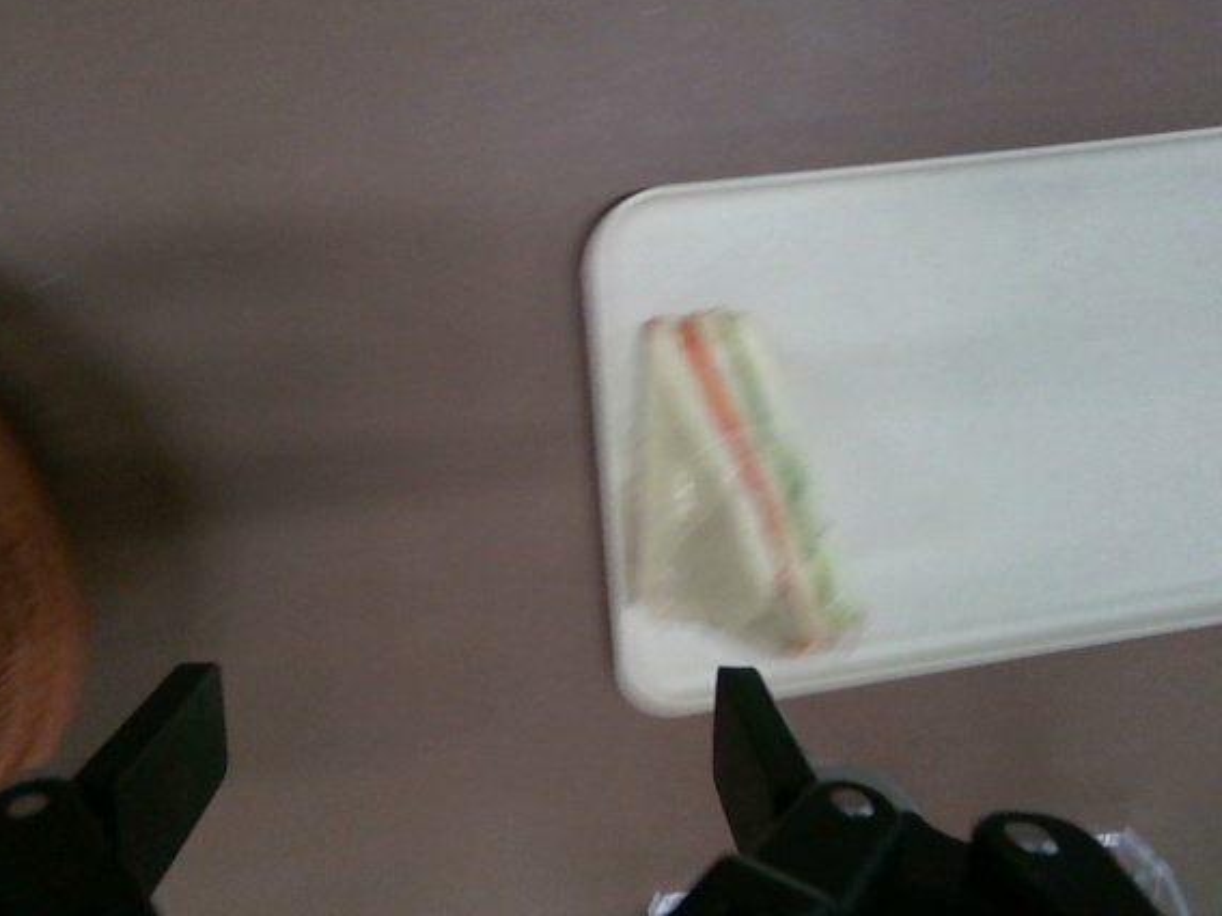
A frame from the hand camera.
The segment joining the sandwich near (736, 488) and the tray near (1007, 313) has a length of sixteen centimetres.
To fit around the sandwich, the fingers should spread nine centimetres.
